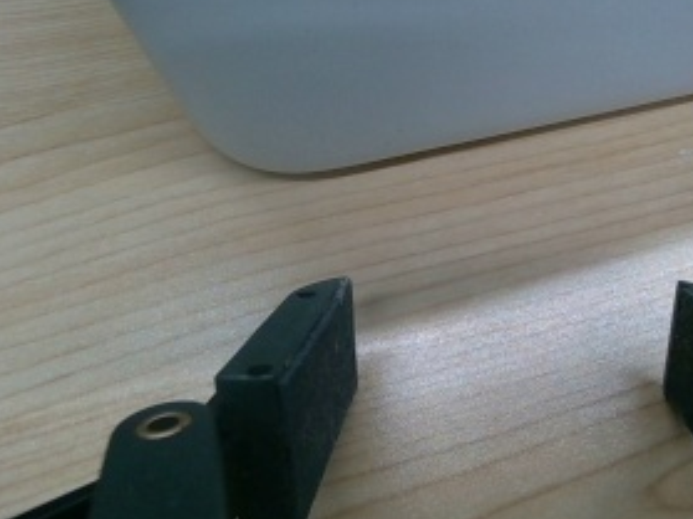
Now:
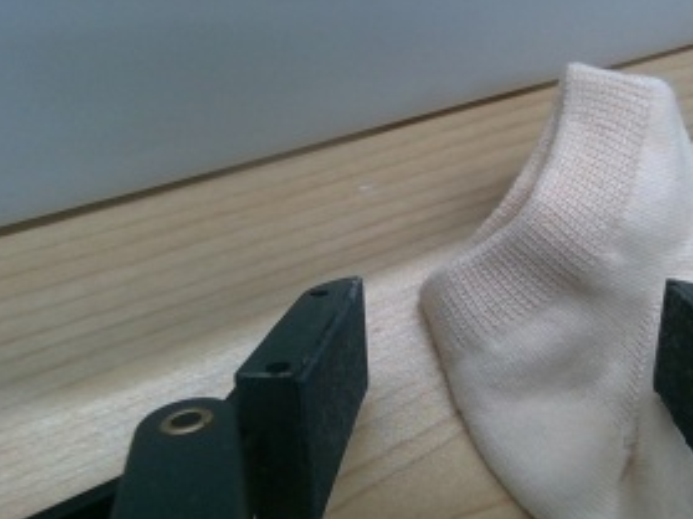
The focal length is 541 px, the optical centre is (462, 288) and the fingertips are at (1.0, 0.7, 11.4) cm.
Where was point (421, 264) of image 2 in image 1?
out of view
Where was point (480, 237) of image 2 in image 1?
out of view
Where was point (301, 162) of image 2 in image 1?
[617, 124]
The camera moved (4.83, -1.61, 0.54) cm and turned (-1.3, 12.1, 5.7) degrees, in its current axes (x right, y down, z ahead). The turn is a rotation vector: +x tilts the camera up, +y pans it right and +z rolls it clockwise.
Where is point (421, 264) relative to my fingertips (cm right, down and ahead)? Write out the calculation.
Same point in image 1: out of view, so can't triangulate
Estimated depth ≈ 13.1 cm
Right of the camera = (x - centre x) * depth / focal length = (421 - 462) * 13.1 / 541 = -1.0 cm
Down from the camera = (y - centre y) * depth / focal length = (264 - 288) * 13.1 / 541 = -0.6 cm
From the fingertips = (right, down, depth) - fingertips = (-1.0, -0.6, 13.1) - (1.0, 0.7, 11.4) = (-2.0, -1.3, 1.7) cm
Would closing now pinch that exact spot? no
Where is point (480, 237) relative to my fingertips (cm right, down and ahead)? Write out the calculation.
Same point in image 1: out of view, so can't triangulate
Estimated depth ≈ 11.9 cm
Right of the camera = (x - centre x) * depth / focal length = (480 - 462) * 11.9 / 541 = 0.4 cm
Down from the camera = (y - centre y) * depth / focal length = (237 - 288) * 11.9 / 541 = -1.1 cm
From the fingertips = (right, down, depth) - fingertips = (0.4, -1.1, 11.9) - (1.0, 0.7, 11.4) = (-0.6, -1.8, 0.5) cm
Would closing now pinch that exact spot? maybe
